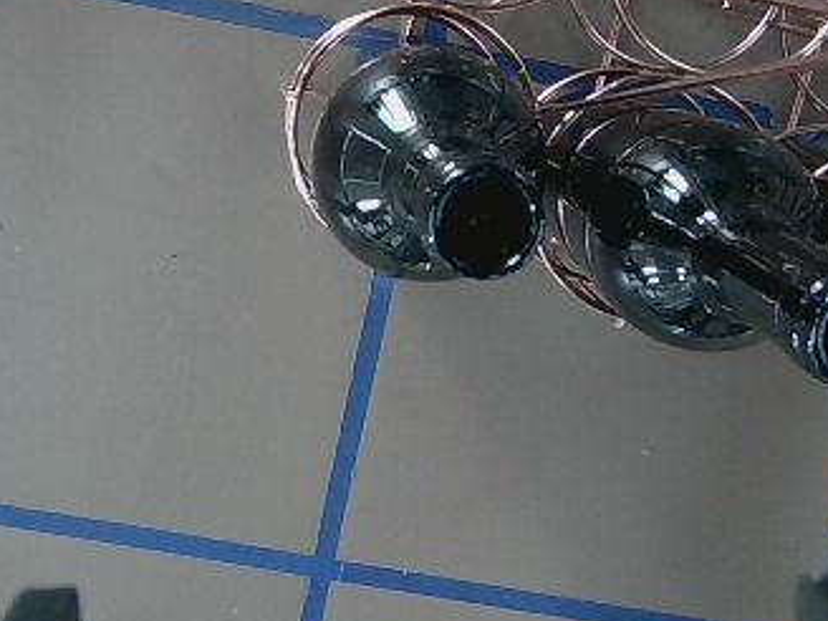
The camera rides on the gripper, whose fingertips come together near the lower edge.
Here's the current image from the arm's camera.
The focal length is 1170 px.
Which direction along each gripper axis, and how far, to get the fingertips on the bottle mouths? Use mm. Number only. Count left and up and forward as positive. -> -19, 39, 99
